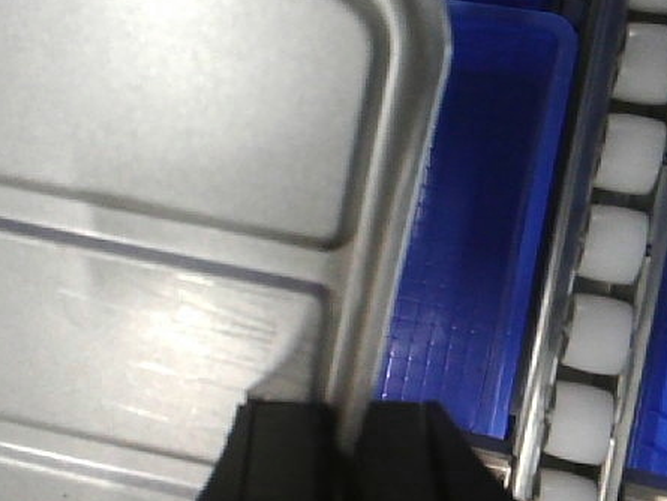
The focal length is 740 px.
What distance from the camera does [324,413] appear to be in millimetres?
112

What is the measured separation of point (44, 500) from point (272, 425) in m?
0.058

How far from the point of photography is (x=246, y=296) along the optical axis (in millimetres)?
124

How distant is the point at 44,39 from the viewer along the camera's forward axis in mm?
120

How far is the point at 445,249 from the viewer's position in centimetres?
71.0

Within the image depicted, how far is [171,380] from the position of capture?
5.06 inches

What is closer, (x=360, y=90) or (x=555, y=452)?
(x=360, y=90)

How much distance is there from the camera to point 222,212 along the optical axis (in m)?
0.122

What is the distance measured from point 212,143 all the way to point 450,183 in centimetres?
58.7

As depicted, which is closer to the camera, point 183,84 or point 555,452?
point 183,84

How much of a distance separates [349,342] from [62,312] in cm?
5.1

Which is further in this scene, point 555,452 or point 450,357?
point 450,357

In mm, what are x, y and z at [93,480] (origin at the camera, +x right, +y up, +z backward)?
(-43, -42, -134)

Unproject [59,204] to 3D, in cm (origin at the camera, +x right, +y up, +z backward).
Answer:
(-4.6, 0.8, -12.4)

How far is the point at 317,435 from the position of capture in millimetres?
104

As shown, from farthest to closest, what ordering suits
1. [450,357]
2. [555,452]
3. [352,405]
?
1. [450,357]
2. [555,452]
3. [352,405]

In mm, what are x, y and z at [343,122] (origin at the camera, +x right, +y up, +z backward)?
(2, 20, -118)

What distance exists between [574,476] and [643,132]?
0.138 m

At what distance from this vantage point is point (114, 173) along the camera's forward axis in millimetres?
123

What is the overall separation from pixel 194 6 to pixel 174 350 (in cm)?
5.7

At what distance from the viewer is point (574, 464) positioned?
11.05 inches

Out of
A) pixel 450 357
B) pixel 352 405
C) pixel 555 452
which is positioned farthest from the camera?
pixel 450 357

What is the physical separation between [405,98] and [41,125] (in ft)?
0.196
